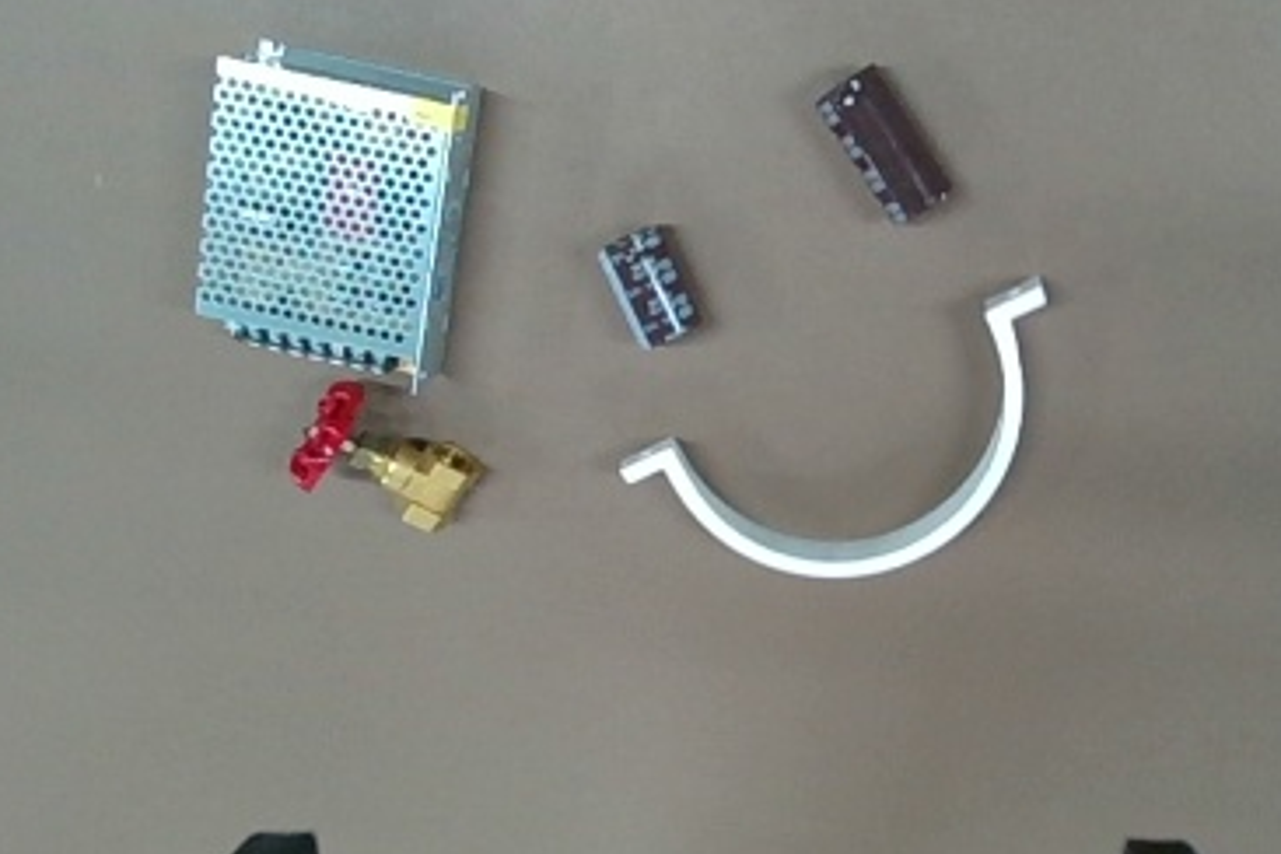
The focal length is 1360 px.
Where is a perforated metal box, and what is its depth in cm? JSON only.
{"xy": [341, 155], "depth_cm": 55.4}
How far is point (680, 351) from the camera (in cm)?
60.4
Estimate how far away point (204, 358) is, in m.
0.617
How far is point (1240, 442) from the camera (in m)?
0.600
